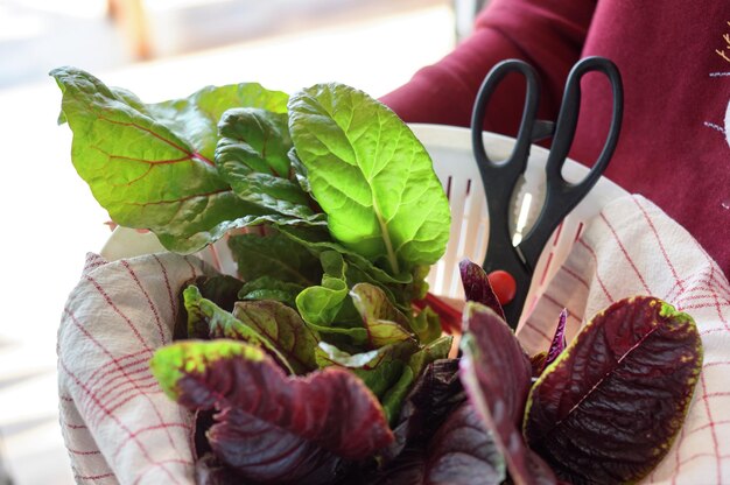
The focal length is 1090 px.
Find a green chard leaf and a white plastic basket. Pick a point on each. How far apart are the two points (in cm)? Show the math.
Green chard leaf: at (158, 156), depth ≈ 49.4 cm
White plastic basket: at (461, 209), depth ≈ 62.0 cm
Offset across the image ≈ 14.9 cm
Depth offset = 62.0 - 49.4 = 12.6 cm
Straight-line distance = √(offset across the image² + depth offset²) = √(14.9² + 12.6²) = 19.5 cm
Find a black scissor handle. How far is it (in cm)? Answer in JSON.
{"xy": [504, 169], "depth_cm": 55.7}
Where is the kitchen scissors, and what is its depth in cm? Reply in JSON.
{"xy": [553, 169], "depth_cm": 54.5}
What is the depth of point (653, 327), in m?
0.44
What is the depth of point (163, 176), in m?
0.50
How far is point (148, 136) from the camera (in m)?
0.49
